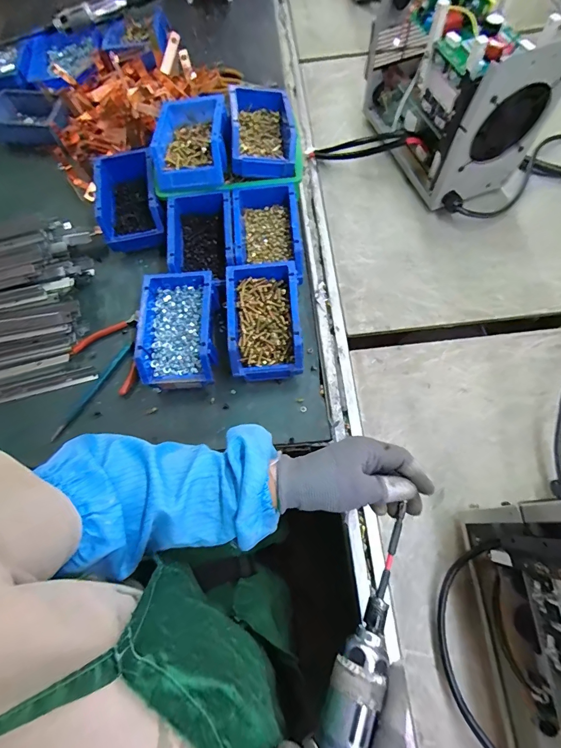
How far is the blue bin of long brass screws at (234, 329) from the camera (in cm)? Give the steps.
Edge pixels: (259, 264), (265, 381)
Real span ≈ 17.3 cm
Apparent span = √((265 − 259)² + (381 − 264)²) = 117 px
Focal length ≈ 360 px
Distance = focal length × real span / apparent span = 360 × 17.3 / 117 = 53.2 cm
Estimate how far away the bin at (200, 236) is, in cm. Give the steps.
Edge pixels: (219, 192), (219, 280)
Real span ≈ 14.0 cm
Apparent span = 280 − 192 = 88 px
Distance = focal length × real span / apparent span = 360 × 14.0 / 88 = 57.3 cm
